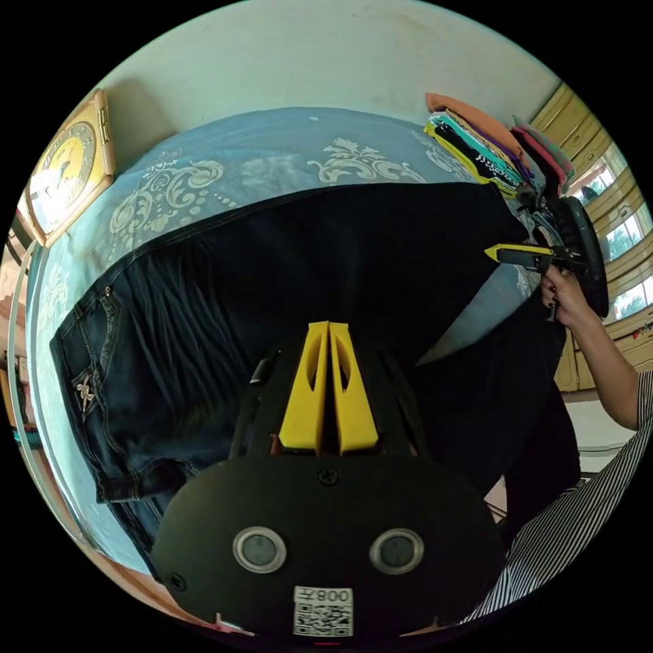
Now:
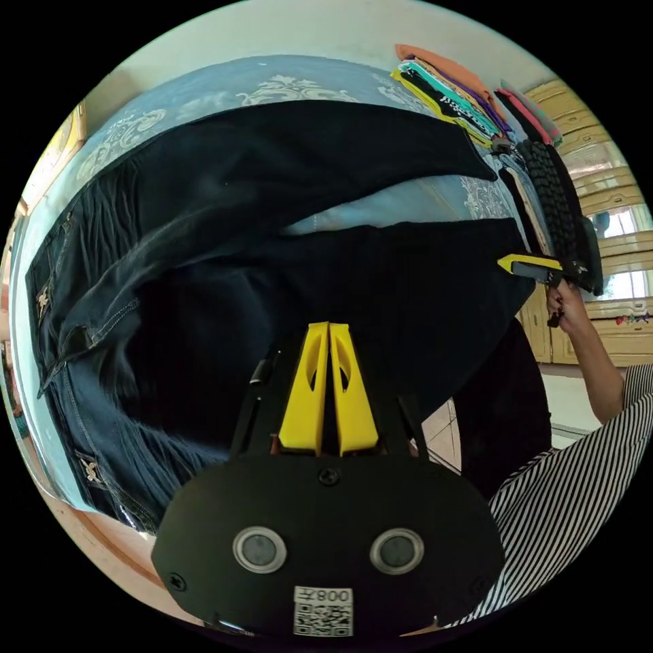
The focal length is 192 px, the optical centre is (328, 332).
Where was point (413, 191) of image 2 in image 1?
[488, 291]
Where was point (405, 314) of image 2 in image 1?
[491, 417]
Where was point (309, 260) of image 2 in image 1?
[434, 393]
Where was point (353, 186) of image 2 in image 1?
[454, 304]
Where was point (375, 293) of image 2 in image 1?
[474, 408]
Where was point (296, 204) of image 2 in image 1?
[423, 338]
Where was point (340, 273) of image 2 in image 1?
[455, 398]
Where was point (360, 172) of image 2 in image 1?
[456, 285]
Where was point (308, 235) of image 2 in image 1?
[431, 367]
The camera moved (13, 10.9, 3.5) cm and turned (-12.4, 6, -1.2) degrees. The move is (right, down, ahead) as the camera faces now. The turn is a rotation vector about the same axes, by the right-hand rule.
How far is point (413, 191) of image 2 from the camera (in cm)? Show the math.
In image 1: (488, 291)
Lens distortion: too large to triangulate
Estimated depth ≈ 26.1 cm
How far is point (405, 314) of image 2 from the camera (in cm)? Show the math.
In image 1: (491, 417)
Lens distortion: too large to triangulate
Estimated depth ≈ 23.4 cm
